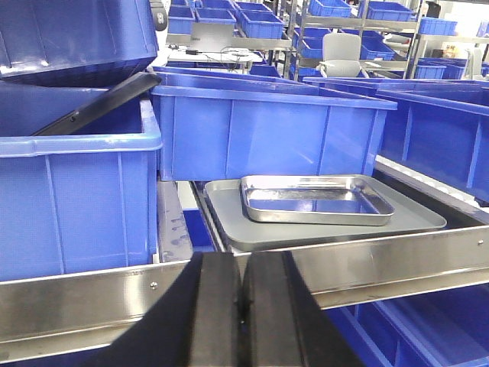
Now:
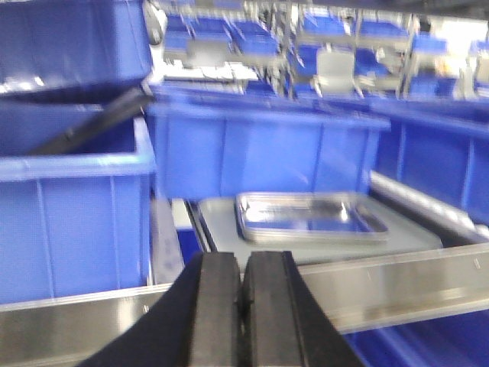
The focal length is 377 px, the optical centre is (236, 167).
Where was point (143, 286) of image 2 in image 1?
[150, 263]
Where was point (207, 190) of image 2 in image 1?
[213, 172]
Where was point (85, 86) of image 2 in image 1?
[91, 68]
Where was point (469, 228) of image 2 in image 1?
[475, 210]
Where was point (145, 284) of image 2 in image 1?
[152, 260]
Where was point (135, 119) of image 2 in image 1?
[141, 102]
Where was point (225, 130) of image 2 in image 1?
[230, 111]
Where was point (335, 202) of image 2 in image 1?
[340, 183]
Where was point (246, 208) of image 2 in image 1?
[251, 189]
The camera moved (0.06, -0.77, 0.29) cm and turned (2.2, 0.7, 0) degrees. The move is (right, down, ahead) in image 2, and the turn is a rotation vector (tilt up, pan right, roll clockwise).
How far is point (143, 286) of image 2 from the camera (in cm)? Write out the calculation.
Same point in image 1: (150, 263)
Lens distortion: small
Without the rotation = (150, 263) rotated by (-2.2, -0.7, 0) degrees = (144, 279)
Disparity in y = 279 - 286 = -7 px, too small to triangulate
Depth by eye ≈ 45.0 cm
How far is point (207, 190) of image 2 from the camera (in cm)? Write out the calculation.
Same point in image 1: (213, 172)
Lens distortion: small
Without the rotation = (213, 172) rotated by (-2.2, -0.7, 0) degrees = (208, 187)
Disparity in y = 187 - 190 = -3 px, too small to triangulate
Depth by eye ≈ 71.4 cm
